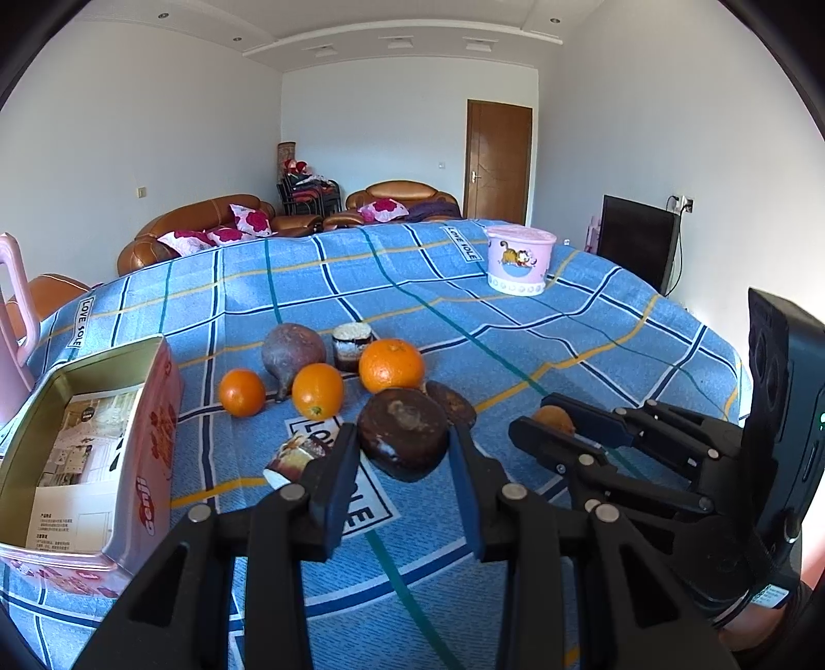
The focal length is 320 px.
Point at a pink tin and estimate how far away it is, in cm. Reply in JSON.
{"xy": [520, 252], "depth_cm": 37.3}
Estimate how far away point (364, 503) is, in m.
0.150
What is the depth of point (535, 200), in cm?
366.2
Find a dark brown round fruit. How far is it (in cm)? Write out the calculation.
Position in the image: (402, 426)
Edges: (365, 405), (441, 459)
Apparent size = √((441 − 365)² + (459 − 405)²) = 93 px
True size ≈ 3.5 cm
Depth = focal length × true size ÷ apparent size = 320 × 3.5 ÷ 93 = 12.0 cm
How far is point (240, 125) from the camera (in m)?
2.623
